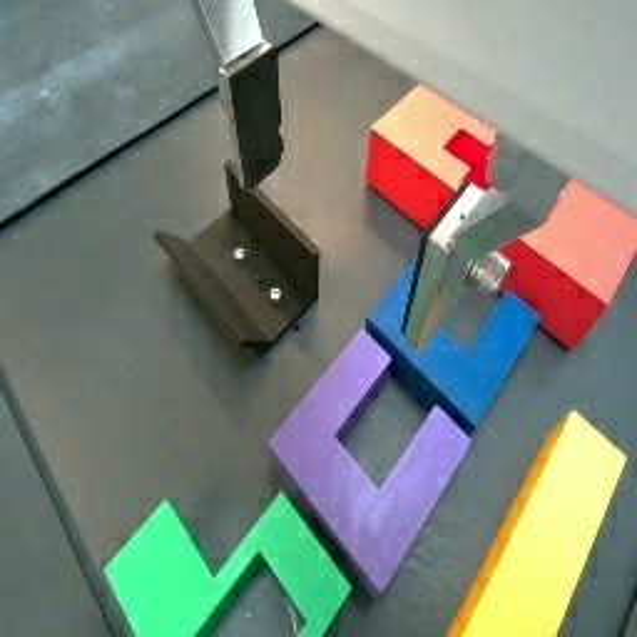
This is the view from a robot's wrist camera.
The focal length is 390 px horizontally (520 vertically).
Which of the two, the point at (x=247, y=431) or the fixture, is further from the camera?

fixture

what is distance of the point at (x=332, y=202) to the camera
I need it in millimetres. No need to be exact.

408

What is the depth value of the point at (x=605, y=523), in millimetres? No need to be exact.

270

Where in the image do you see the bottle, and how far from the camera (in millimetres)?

not in the image

